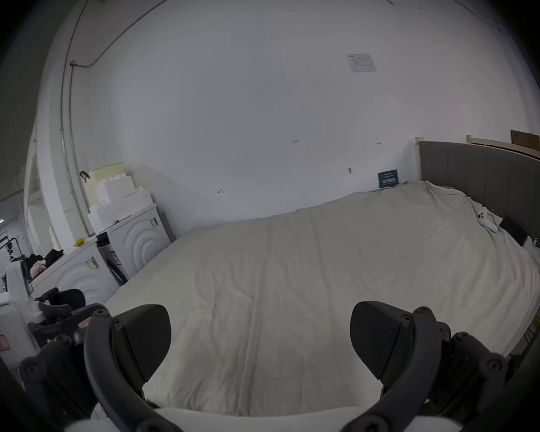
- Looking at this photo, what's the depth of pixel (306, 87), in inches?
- roughly 39.5 in
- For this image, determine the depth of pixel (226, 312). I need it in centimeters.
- roughly 48.3 cm
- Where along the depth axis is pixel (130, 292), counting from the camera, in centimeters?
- roughly 65.9 cm
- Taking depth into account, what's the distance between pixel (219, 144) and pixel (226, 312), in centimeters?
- roughly 113.4 cm
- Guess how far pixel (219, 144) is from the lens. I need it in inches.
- roughly 47.8 in
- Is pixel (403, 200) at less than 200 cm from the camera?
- yes
